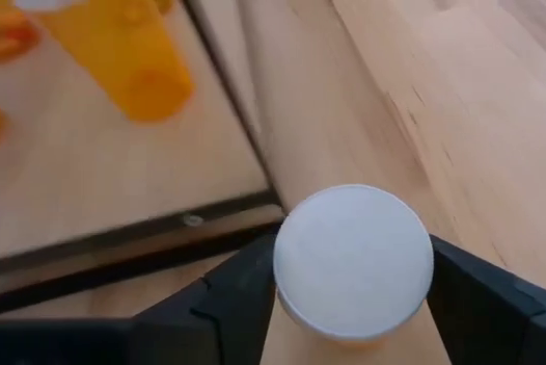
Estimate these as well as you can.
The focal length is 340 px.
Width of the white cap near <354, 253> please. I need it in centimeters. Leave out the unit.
4.3

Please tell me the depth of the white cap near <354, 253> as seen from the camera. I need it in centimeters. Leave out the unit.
9.2

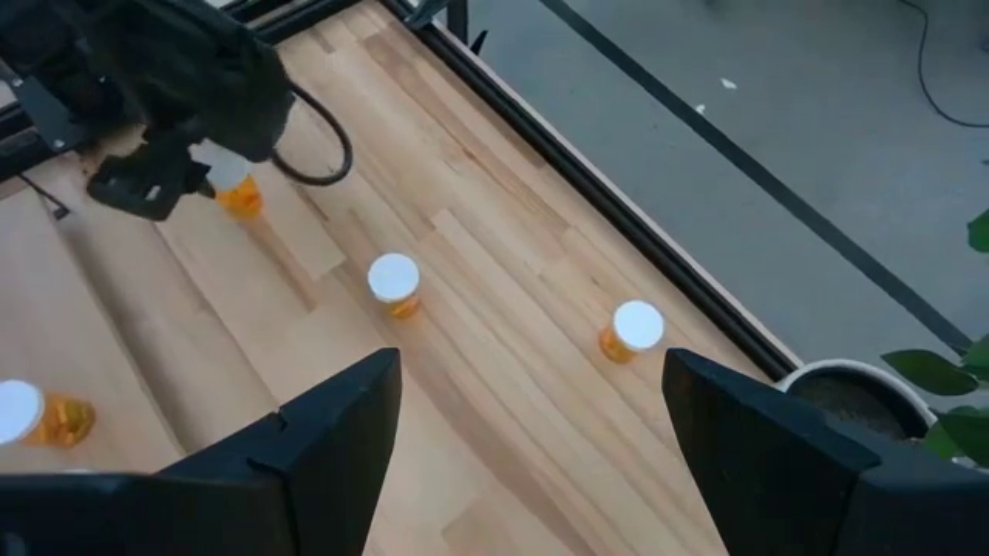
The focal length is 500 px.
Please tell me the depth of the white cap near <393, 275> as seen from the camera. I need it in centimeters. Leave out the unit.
45.5

